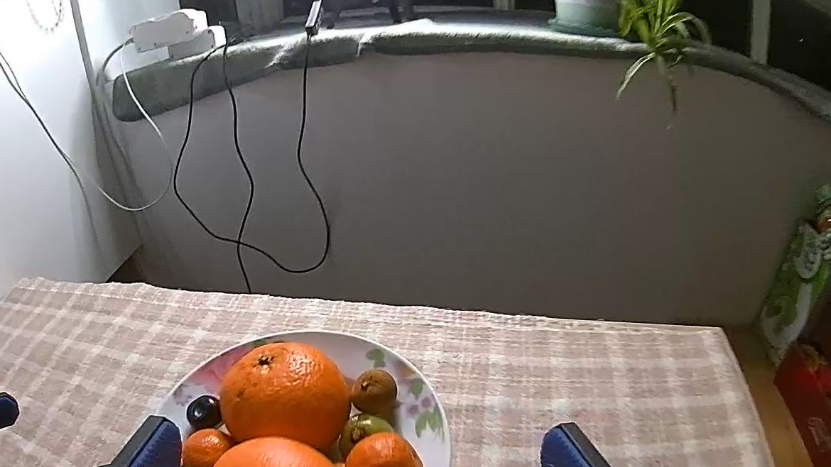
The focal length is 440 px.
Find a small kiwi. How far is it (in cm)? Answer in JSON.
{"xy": [376, 390], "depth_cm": 24.1}
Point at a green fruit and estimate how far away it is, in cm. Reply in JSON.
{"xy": [353, 429], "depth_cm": 22.7}
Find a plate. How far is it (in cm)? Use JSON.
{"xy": [420, 416], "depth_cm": 24.1}
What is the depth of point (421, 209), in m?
0.604
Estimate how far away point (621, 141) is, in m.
0.472
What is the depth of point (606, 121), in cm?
46.2
